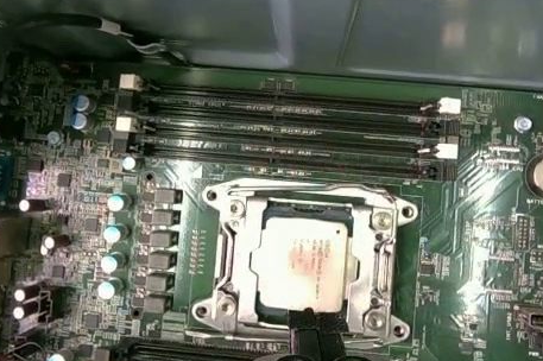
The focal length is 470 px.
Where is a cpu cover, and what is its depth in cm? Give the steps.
Location: (309, 202)
Opposite edges: (216, 255), (394, 267)
Size in pixels = √((394 - 216)² + (267 - 255)²) = 178 px
Actual size ≈ 8.3 cm
Depth = focal length · actual size / size in pixels = 470 · 8.3 / 178 = 21.9 cm
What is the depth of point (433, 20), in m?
0.153
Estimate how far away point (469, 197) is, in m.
0.224
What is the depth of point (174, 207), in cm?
22.9
